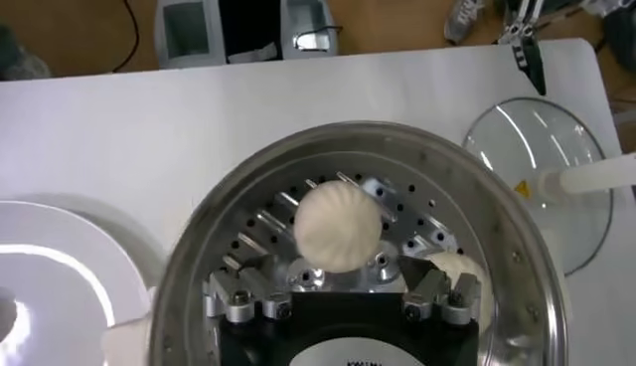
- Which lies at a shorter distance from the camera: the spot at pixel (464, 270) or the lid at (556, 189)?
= spot at pixel (464, 270)
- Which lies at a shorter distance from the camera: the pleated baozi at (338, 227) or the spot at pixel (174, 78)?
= pleated baozi at (338, 227)
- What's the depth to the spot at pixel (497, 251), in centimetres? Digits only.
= 29.5
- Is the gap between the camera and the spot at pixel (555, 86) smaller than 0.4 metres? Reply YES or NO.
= NO
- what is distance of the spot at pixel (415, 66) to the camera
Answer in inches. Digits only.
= 20.2
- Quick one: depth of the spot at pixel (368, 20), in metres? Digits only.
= 1.363
